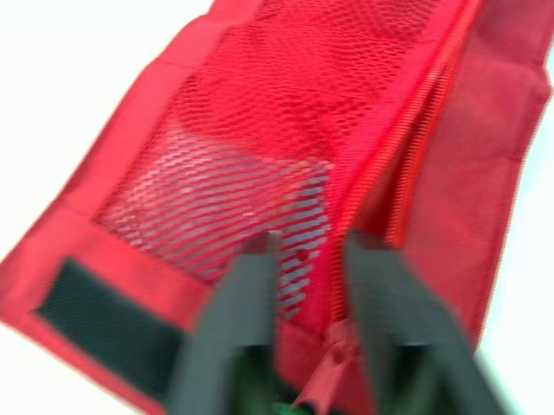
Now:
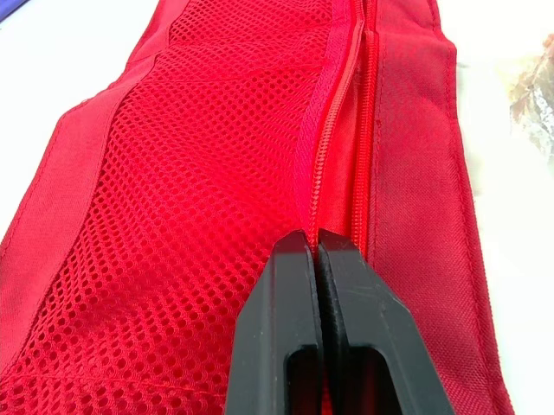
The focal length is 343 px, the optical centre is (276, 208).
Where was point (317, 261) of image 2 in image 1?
on the gripper
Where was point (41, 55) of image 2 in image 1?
out of view
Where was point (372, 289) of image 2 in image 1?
on the gripper
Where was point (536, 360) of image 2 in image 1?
out of view
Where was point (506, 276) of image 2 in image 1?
out of view
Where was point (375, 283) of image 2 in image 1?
on the gripper
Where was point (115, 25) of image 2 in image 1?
out of view
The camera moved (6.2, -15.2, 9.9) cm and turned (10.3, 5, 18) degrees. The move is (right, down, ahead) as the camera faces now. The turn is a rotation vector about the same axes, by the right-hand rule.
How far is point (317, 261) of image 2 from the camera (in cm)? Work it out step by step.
In image 1: it moves with the camera, so can't triangulate
Depth by eye ≈ 7.8 cm
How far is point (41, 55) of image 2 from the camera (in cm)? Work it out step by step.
In image 1: out of view, so can't triangulate
Depth by eye ≈ 26.8 cm
